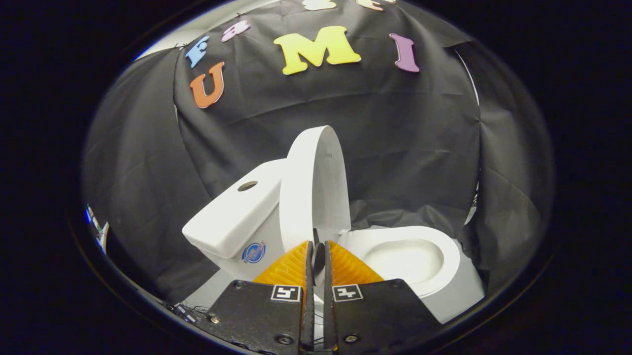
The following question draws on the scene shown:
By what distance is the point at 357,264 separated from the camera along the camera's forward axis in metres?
0.096

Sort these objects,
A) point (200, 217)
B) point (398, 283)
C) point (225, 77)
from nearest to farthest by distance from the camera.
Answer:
point (398, 283) → point (200, 217) → point (225, 77)

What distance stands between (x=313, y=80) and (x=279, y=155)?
539 mm

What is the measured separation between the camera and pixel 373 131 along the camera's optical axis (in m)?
0.793

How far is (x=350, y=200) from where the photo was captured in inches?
43.04

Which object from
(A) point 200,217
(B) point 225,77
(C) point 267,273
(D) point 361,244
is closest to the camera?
(C) point 267,273

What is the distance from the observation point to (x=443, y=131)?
67.3 centimetres

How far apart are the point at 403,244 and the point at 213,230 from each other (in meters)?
0.519

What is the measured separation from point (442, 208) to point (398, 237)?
30.51 inches

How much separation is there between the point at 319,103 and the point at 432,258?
3.027 ft

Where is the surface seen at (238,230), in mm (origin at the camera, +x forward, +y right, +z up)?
(169, -101, -73)

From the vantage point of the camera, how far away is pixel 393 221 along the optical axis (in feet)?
3.509

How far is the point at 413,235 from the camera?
421 mm

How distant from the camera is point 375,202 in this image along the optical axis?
42.57 inches

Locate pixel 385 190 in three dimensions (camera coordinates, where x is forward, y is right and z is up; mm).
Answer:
(1006, 438, -84)

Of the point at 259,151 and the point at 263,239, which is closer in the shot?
the point at 263,239

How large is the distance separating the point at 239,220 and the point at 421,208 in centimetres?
119.3

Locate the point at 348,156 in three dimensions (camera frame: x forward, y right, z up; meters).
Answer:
(0.898, 0.159, 0.156)

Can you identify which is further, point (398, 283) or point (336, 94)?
point (336, 94)

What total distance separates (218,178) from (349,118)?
103.6cm

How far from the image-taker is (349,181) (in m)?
1.004

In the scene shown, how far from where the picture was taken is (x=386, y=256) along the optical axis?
43.8 centimetres

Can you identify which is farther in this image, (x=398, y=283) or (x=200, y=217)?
(x=200, y=217)
